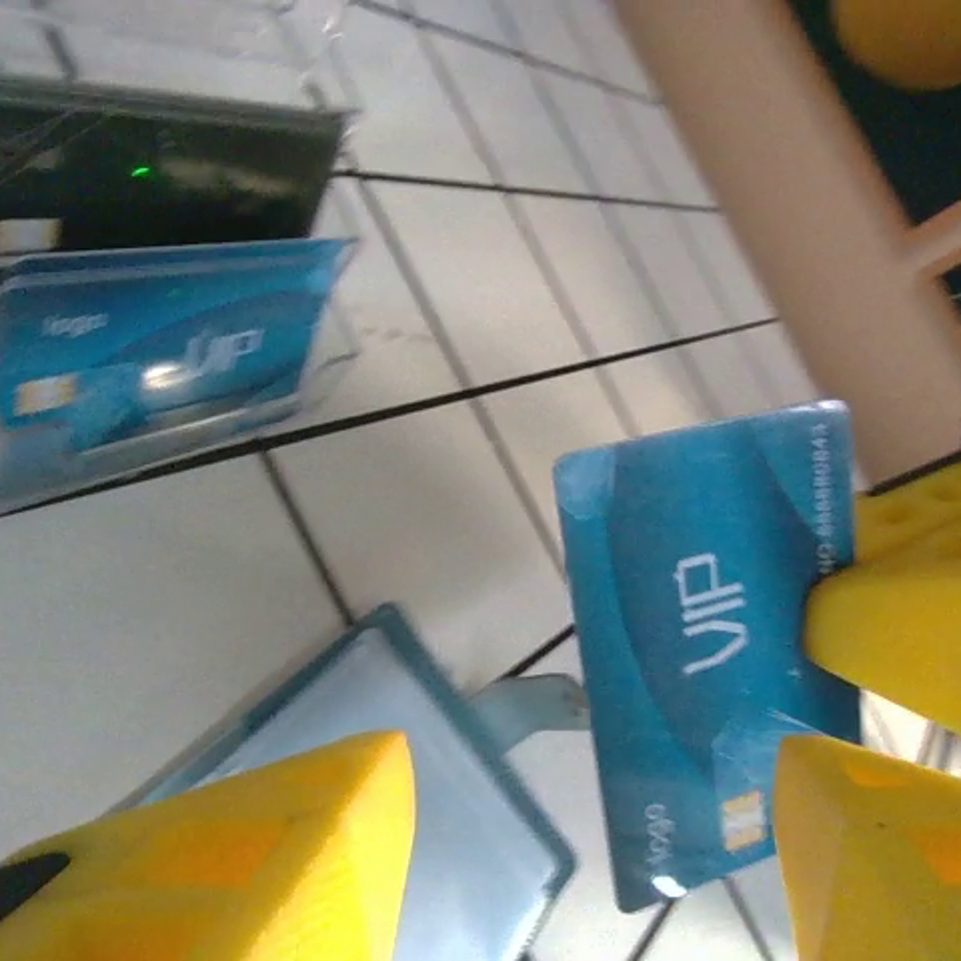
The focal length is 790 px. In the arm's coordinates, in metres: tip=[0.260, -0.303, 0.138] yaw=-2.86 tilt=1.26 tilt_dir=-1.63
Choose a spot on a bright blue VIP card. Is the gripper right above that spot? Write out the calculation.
Bright blue VIP card: pixel (705, 531)
Where the gripper would land: (138, 904)
Gap right in the picture ≈ 0.023 m
Gap up in the picture ≈ 0.044 m
Picture right, in the arm's axes = (cos(yaw), sin(yaw)) = (cos(-2.86), sin(-2.86)) = (-0.961, -0.278)
Picture up, in the arm's axes = (-sin(yaw), cos(yaw)) = (0.278, -0.961)
Move = gap right * picture right + gap up * picture up = 0.023 * (-0.961, -0.278) + 0.044 * (0.278, -0.961) = (-0.010, -0.049) m
New position = tip + move = (0.260, -0.303) + (-0.010, -0.049) = (0.250, -0.352) m
Distance to move = sqrt((-0.010)^2 + (-0.049)^2) = 0.050 m
Lined up (within 0.02 m)? 0.050 >= 0.02, so no
